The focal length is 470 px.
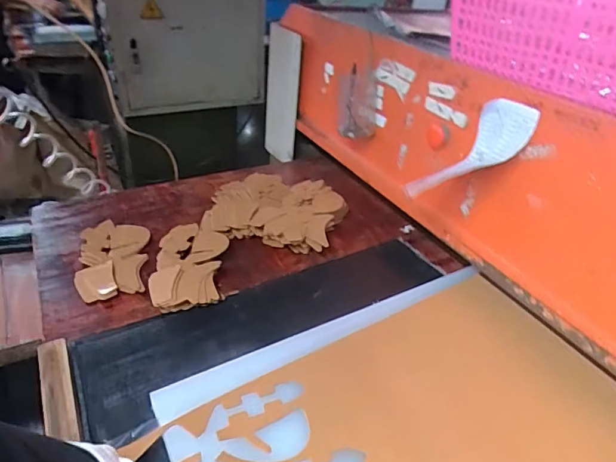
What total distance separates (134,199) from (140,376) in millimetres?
471

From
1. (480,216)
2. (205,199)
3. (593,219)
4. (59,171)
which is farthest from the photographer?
(59,171)

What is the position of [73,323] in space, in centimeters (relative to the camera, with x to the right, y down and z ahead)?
(-34.9, 13.8, 69.8)

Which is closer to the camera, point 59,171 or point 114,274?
point 114,274

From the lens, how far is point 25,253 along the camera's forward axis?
1140 millimetres

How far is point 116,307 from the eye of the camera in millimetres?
720

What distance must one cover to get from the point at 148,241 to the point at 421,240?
1.703ft

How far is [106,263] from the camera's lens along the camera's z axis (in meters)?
0.80

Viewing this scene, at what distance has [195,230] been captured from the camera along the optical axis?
33.71 inches

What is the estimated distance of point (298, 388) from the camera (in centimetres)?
56.4

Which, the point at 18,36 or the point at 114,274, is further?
the point at 18,36

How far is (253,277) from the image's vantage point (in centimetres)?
78.3

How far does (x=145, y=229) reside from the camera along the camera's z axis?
2.873 ft

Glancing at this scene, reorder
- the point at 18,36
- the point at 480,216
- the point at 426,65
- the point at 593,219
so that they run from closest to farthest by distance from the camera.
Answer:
the point at 593,219 → the point at 480,216 → the point at 426,65 → the point at 18,36

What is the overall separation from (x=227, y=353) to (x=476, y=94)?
0.52 m

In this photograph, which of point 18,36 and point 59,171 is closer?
point 18,36

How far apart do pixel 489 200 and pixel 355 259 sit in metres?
0.24

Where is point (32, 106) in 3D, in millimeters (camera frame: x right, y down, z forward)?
(-1137, -514, 1938)

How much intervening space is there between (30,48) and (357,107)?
1861 millimetres

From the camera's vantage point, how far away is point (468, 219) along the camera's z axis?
74.2 centimetres

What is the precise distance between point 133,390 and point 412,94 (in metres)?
0.63

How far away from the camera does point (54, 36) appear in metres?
1.91

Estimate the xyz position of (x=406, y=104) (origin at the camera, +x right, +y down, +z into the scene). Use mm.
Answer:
(175, -224, 834)
